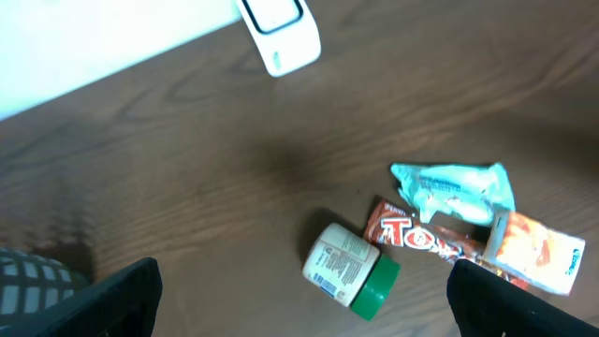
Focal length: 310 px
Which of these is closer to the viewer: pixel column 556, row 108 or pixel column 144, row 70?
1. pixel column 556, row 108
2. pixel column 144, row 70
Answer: 1
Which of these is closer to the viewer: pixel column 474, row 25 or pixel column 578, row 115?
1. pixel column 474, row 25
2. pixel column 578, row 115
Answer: 2
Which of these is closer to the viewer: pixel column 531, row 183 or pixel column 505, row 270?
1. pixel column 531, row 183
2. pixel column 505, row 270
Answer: 2
